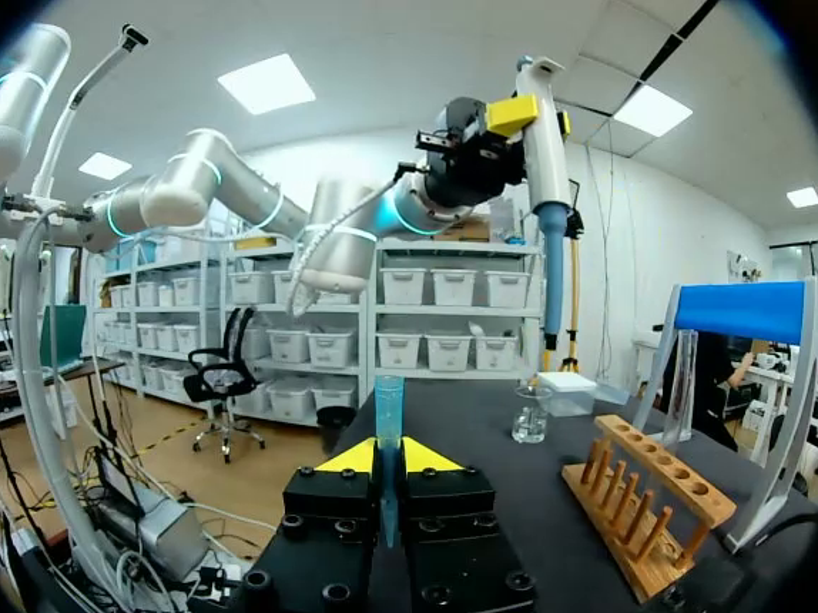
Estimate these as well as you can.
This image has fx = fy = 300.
Where, right or left, would the bluish tube at pixel x=550, y=213 be in a left-right mirrored copy of the picture? -> left
Suppose you stand behind the camera facing the same way. Which shoulder, right or left, is the bluish tube at pixel x=550, y=213 farther from? -> left
